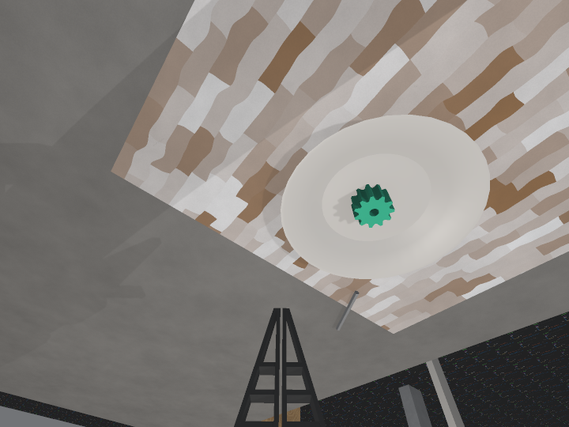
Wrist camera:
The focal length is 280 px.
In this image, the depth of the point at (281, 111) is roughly 210 mm.
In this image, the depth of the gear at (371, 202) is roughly 230 mm.
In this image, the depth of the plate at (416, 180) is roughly 238 mm.
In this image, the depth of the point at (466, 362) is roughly 2028 mm.
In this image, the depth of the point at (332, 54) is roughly 186 mm.
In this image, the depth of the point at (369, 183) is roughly 241 mm.
